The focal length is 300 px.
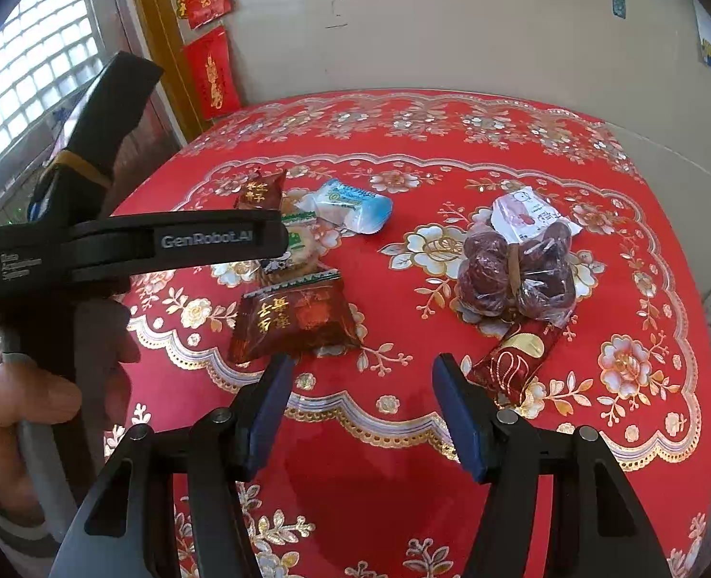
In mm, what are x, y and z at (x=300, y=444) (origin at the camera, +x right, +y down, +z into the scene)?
(-30, 83, 142)

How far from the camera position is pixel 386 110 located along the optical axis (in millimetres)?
404

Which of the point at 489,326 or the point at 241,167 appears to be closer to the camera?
the point at 489,326

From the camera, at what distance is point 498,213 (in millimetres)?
197

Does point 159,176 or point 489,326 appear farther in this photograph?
point 159,176

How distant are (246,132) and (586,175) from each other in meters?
0.538

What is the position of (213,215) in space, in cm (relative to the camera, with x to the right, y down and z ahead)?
(-5.3, -2.7, 9.8)

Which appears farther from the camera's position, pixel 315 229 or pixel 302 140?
pixel 302 140

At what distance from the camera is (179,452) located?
0.064m

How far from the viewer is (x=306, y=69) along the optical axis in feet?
1.697

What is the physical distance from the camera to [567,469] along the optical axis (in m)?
0.055

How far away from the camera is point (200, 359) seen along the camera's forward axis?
0.605 ft

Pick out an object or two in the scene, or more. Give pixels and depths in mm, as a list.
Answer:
- red-gold stick (514, 359): 136 mm
- dark red packet (294, 318): 164 mm

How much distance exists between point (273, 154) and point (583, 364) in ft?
1.343

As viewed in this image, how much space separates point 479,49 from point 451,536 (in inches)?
25.42

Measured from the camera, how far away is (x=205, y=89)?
59.9 centimetres

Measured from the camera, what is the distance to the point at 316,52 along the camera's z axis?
0.478m

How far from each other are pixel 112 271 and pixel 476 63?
60.8cm
